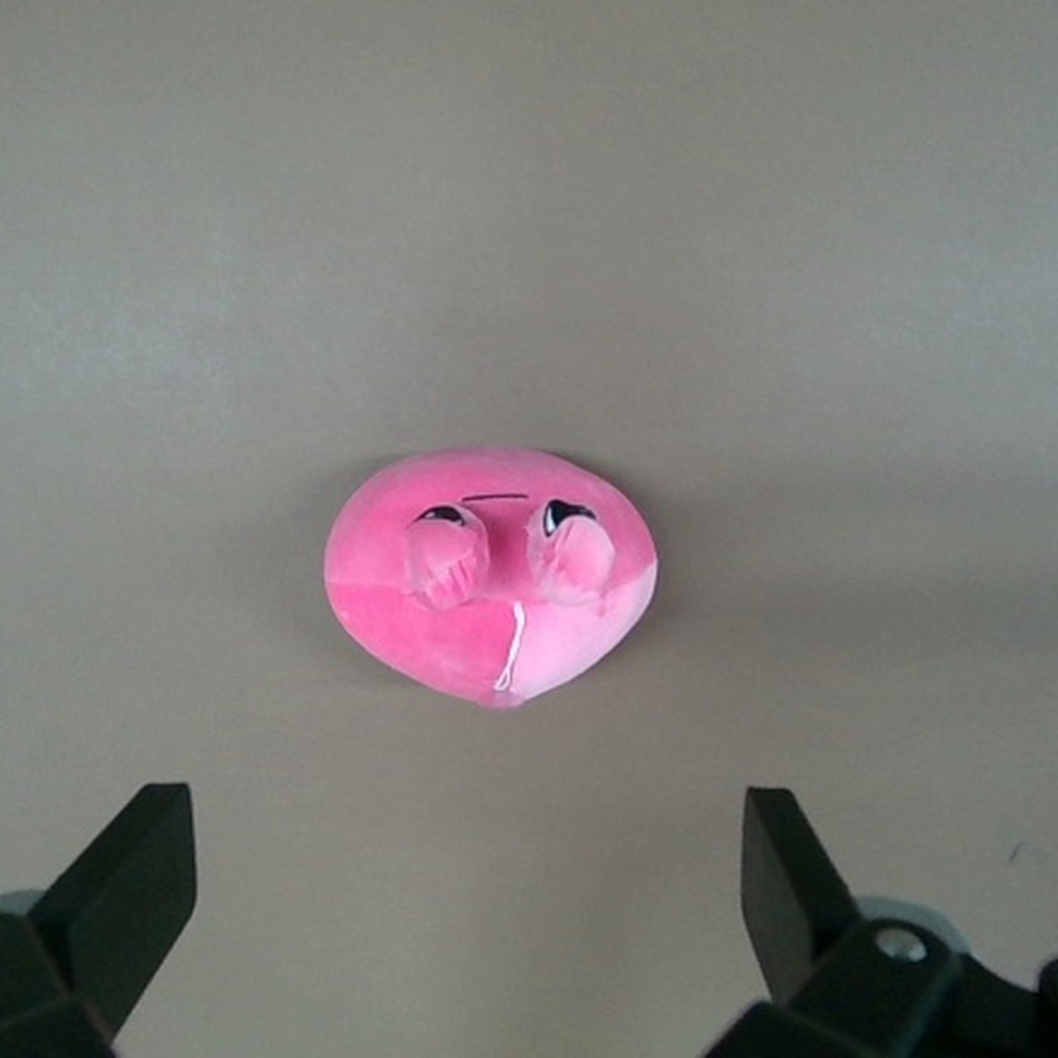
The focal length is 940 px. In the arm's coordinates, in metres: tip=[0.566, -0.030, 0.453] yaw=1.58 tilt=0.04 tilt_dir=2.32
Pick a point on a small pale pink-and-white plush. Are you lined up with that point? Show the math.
Small pale pink-and-white plush: at (489, 571)
Where the gripper would land: (488, 583)
Offset right in the picture ~ 0.001 m
Offset up in the picture ~ 0.006 m
Picture right, in the arm's axes = (cos(yaw), sin(yaw)) = (cos(1.58), sin(1.58)) = (-0.009, 1.000)
Picture up, in the arm's axes = (-sin(yaw), cos(yaw)) = (-1.000, -0.009)
Move = offset right * picture right + offset up * picture up = 0.001 * (-0.009, 1.000) + 0.006 * (-1.000, -0.009) = (-0.006, 0.001) m
Goal = tip + move = (0.566, -0.030) + (-0.006, 0.001) = (0.560, -0.029) m
Length of the move = sqrt((-0.006)**2 + 0.001**2) = 0.006 m
Lined up (within 0.02 m)? 0.006 < 0.02, so yes
